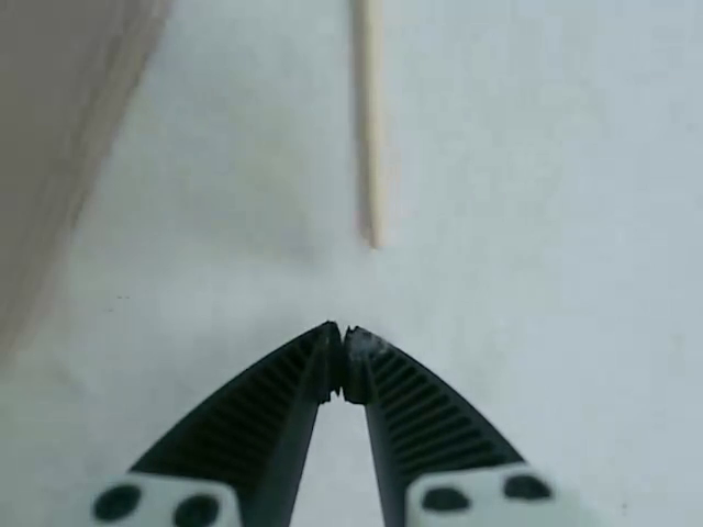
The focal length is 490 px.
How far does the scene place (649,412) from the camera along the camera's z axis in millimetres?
161

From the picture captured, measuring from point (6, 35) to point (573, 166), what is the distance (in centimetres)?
15.3

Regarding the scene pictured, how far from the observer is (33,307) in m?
0.148

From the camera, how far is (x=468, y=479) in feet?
0.266

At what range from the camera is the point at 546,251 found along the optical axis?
14.4cm

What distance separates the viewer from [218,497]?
3.03 inches

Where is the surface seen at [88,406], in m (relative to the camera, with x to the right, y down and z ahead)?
(-0.087, 0.045, 0.158)

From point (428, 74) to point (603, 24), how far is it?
1.78 inches

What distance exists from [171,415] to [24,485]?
0.058m

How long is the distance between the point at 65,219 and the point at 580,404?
0.166 metres

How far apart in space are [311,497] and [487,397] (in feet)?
0.228

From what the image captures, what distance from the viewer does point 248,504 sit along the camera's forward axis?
79mm

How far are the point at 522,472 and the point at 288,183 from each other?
0.092 m

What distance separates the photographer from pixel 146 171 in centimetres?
13.7

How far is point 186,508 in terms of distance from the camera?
75mm

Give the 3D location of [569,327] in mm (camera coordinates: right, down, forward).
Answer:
(63, 20, 152)

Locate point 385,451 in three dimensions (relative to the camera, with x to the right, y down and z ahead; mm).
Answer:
(4, 35, 92)

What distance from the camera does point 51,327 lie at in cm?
15.0
